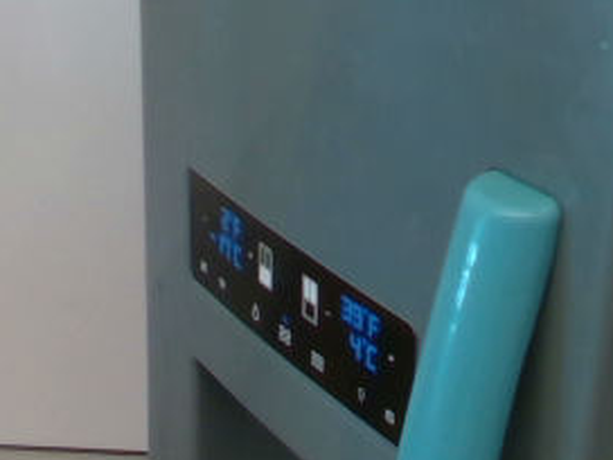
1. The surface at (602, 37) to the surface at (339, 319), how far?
About 97 mm.
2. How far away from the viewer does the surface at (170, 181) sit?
About 339 mm.
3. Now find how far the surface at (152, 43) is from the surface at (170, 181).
About 33 mm.
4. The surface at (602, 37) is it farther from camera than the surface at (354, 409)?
No.
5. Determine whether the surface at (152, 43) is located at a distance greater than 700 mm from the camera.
No.
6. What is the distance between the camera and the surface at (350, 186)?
About 277 mm.
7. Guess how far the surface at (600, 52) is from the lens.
About 218 mm.
